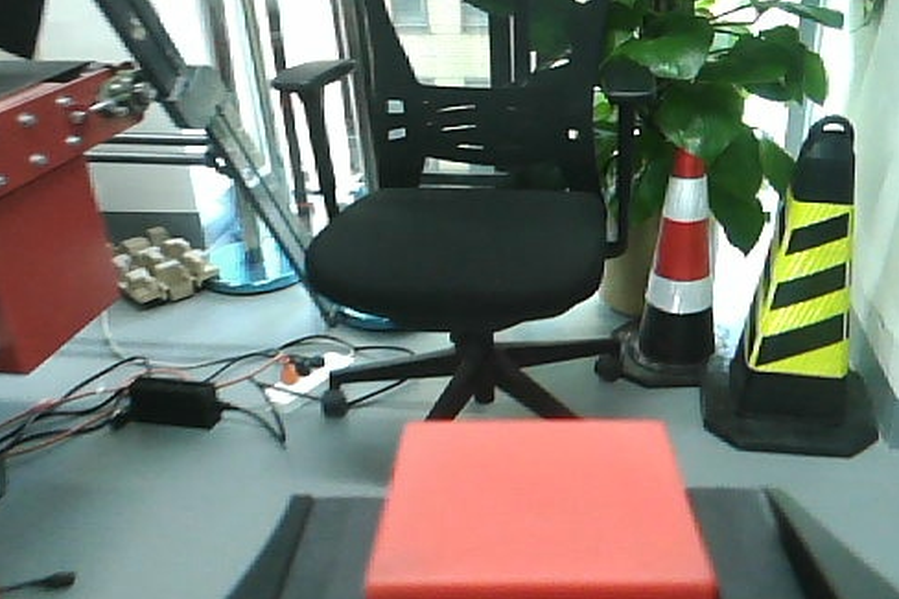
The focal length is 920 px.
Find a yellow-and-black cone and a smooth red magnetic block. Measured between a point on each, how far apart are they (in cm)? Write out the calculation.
Yellow-and-black cone: pixel (665, 352), depth ≈ 201.2 cm
Smooth red magnetic block: pixel (544, 588), depth ≈ 8.1 cm
Difference in the image plane ≈ 31.9 cm
Depth difference = 201.2 - 8.1 = 193.1 cm
Distance = √(difference in the image plane² + depth difference²) = √(31.9² + 193.1²) = 195.7 cm
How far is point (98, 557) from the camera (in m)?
1.538
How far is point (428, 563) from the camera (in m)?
0.085
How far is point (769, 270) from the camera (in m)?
1.729
